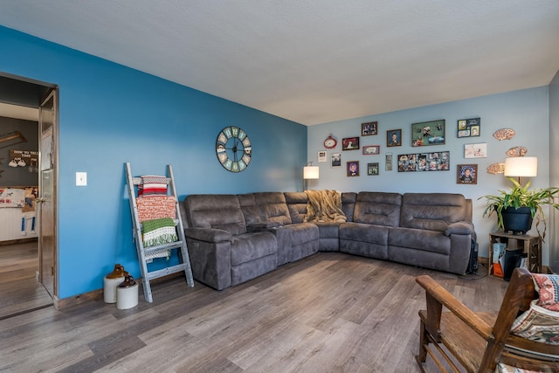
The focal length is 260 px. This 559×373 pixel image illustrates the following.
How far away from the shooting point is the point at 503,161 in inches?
139

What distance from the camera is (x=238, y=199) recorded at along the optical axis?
3.79 m

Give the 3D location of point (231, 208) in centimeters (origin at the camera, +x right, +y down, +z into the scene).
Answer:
(-69, 31, 362)

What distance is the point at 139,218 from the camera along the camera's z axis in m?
2.70

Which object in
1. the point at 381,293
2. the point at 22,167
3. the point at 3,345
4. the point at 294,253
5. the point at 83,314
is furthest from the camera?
the point at 22,167

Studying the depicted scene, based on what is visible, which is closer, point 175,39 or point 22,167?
point 175,39

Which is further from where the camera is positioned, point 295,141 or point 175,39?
point 295,141

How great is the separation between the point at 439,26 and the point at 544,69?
71.2 inches

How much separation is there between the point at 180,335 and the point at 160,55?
2.49 metres

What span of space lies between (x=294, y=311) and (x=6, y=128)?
619cm

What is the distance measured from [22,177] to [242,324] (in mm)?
5682

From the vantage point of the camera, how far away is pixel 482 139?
3.68 metres

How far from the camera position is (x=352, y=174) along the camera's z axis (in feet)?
16.3

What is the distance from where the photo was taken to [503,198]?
10.4 ft

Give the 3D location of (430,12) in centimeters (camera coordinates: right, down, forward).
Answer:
(111, -128, 188)

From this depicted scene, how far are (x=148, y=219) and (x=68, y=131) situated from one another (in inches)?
42.7

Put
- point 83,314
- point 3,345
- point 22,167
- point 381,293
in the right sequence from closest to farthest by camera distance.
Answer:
point 3,345
point 83,314
point 381,293
point 22,167

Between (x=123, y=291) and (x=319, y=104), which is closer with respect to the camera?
(x=123, y=291)

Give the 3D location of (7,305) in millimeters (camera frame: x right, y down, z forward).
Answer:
(-2511, 1096, 2361)

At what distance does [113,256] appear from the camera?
266cm

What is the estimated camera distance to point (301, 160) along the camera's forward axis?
215 inches

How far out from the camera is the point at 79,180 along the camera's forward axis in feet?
7.94

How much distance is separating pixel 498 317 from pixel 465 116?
3.81 meters
